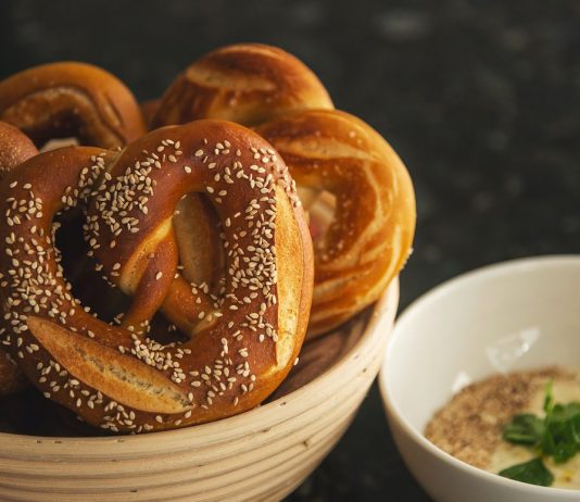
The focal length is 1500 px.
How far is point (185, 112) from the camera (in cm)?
67.1
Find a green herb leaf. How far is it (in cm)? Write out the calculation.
Pixel: (529, 473)
Opposite edges: (500, 471), (553, 476)
Size in pixels = sqrt((553 - 500)^2 + (476 - 471)^2) = 53 px
True size ≈ 2.2 cm
Distance from the camera = focal length * true size / size in pixels = 1500 * 2.2 / 53 = 62.3 cm
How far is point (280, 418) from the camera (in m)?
0.57
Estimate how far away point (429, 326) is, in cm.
70.8
